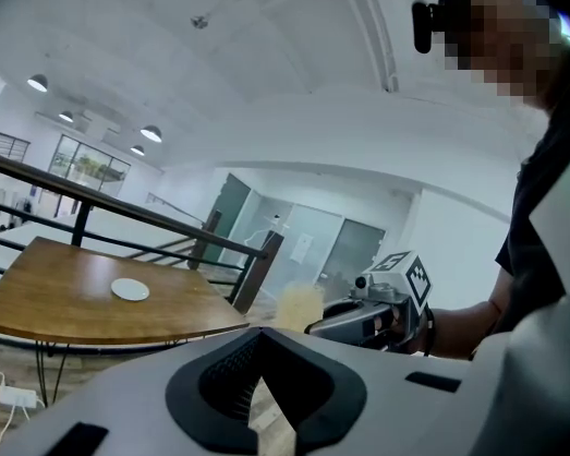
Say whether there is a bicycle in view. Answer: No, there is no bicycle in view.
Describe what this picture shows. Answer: A person holds a gripper device with black-and-white square markers beside a wooden table with a white disc on it, in a white-walled room with dark railings.
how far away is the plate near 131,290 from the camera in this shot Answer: Depth: 48 cm.
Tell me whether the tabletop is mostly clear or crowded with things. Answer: It is mostly clear.
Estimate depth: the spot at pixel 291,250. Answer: It's roughly 411 cm from the lens.
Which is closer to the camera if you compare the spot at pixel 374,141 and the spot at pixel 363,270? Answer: The closer one is the spot at pixel 374,141.
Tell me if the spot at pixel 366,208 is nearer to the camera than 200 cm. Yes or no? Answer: no
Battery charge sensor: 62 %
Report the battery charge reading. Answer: 62 %
